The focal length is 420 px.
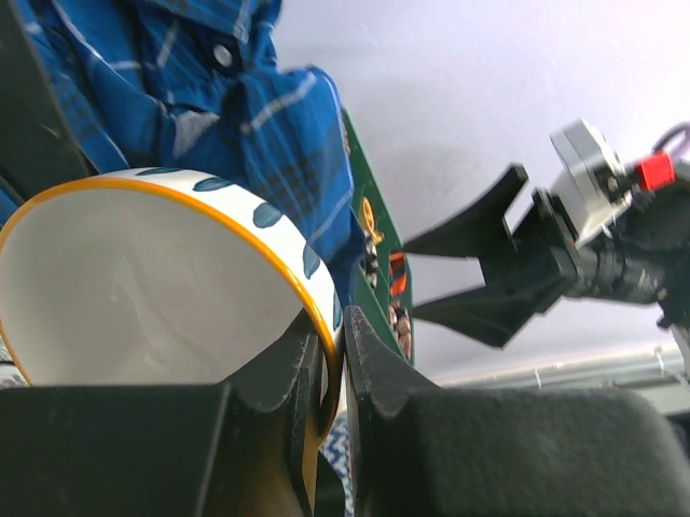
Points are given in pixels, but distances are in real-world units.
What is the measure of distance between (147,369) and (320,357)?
0.092m

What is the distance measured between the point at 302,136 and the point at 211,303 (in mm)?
119

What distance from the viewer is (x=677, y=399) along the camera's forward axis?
2.385 ft

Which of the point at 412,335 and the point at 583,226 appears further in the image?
the point at 412,335

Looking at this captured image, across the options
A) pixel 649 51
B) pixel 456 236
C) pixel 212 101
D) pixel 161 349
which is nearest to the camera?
pixel 161 349

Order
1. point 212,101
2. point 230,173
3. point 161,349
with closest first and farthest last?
point 161,349 → point 230,173 → point 212,101

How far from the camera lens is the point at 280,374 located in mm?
85

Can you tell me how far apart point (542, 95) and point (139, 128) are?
1.638 ft

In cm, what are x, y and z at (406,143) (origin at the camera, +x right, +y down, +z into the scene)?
(10.0, -16.9, 60.1)

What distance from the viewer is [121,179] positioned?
0.112 meters

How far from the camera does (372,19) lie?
51.0 cm

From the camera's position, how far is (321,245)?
0.323m

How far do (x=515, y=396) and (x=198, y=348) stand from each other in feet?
0.500

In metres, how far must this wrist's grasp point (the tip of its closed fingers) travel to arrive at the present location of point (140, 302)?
0.076

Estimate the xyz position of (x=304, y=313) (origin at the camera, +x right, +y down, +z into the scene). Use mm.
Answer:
(-10, 16, 130)

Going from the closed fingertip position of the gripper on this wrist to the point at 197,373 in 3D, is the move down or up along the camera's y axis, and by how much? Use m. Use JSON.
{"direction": "down", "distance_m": 0.026}

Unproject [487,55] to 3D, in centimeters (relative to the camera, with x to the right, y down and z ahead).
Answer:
(18.9, -25.8, 52.3)

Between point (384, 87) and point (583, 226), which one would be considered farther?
point (384, 87)

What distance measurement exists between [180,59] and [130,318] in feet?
0.655

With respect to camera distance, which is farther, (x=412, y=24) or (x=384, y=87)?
(x=384, y=87)

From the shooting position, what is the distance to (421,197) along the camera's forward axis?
65.2 cm

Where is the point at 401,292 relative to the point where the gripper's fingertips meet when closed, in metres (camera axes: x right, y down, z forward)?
(0.105, 0.030, 0.523)

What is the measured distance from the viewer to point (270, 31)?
392mm

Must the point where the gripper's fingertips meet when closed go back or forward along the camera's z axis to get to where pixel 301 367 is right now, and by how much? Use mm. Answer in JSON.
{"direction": "back", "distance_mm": 61}

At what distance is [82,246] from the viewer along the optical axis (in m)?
0.143

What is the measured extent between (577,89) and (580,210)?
1.105ft

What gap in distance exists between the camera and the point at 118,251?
150 mm
